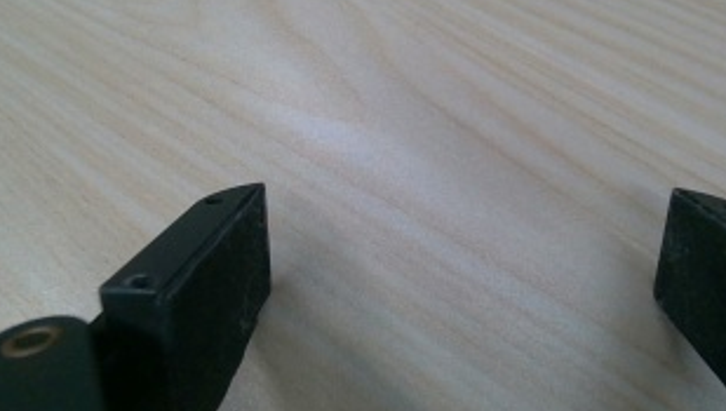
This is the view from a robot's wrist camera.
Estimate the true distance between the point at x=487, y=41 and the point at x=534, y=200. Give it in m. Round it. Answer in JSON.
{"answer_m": 0.05}

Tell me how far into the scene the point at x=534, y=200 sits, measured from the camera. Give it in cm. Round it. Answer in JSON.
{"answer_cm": 11}

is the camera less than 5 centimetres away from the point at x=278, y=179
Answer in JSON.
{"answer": false}

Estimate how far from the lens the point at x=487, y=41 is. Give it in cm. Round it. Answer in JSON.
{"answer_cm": 13}

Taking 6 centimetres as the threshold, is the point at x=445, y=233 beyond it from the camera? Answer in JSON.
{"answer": true}

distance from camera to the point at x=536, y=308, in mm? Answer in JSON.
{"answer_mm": 102}

